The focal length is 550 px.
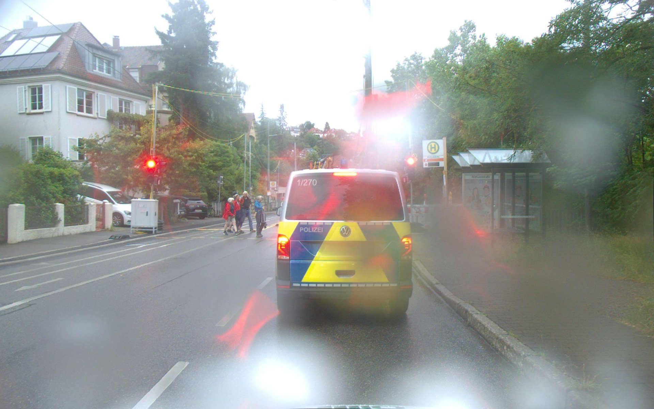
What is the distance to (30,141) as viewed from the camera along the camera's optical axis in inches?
1351

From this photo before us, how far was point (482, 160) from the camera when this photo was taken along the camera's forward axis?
14617mm

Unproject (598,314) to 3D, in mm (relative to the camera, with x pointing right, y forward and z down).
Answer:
(3317, 6859, 1341)

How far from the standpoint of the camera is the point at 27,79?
3395 centimetres

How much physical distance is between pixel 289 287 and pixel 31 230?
46.4 feet

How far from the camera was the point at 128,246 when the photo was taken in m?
17.7

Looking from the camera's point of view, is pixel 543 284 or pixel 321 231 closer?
pixel 321 231

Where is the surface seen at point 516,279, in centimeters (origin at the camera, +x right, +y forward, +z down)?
(336, 1003, 136)

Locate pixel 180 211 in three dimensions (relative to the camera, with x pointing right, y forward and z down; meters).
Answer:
(-8.90, 32.24, 0.55)

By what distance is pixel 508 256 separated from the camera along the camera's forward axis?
12755 mm

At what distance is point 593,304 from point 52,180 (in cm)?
1879

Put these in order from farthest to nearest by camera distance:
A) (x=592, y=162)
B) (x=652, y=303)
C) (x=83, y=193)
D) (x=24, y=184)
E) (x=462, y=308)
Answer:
(x=83, y=193), (x=592, y=162), (x=24, y=184), (x=462, y=308), (x=652, y=303)

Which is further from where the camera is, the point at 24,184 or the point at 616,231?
the point at 24,184

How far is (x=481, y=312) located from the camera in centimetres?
699

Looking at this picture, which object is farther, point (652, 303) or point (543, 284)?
point (543, 284)

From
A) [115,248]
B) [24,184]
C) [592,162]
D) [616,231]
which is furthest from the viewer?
[592,162]

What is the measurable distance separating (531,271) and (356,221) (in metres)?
5.81

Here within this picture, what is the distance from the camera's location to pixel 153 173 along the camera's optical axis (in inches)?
912

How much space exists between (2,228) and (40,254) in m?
3.45

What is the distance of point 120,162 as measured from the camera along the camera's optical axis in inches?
1134

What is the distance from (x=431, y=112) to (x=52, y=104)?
23.2 metres

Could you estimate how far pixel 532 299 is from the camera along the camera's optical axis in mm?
8075

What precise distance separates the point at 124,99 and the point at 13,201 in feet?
77.3
